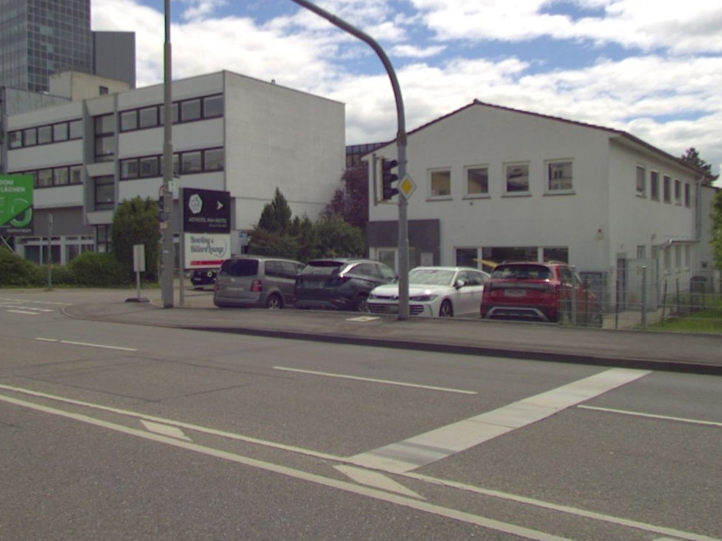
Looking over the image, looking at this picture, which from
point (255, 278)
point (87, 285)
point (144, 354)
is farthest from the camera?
point (87, 285)

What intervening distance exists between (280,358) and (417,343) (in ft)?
8.87

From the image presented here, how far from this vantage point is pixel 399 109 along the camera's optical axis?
15.4m

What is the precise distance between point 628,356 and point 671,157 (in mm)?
29755

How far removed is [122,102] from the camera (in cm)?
5272

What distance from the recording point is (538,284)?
15.4 m

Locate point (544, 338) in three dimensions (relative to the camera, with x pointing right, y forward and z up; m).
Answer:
(3.00, 12.56, -1.09)

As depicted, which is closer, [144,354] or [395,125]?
[144,354]

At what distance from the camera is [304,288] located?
727 inches

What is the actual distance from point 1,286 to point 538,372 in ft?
97.4

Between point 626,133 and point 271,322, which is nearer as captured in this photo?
point 271,322

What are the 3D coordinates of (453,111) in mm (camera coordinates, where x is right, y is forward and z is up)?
(3966, 32500, 6809)

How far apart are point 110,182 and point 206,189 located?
13361 mm

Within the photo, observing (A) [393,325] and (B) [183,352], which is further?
(A) [393,325]

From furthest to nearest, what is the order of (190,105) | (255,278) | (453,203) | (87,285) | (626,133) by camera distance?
(190,105)
(87,285)
(453,203)
(626,133)
(255,278)

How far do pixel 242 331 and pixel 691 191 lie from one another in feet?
125

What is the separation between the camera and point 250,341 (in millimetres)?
13354

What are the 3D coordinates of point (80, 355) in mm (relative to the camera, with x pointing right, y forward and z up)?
(-4278, 10818, -1263)

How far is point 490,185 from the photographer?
104ft

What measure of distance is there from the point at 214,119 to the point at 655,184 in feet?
88.1

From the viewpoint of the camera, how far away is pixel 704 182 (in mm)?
46326

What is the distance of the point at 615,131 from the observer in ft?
95.7

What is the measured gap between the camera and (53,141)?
189 feet
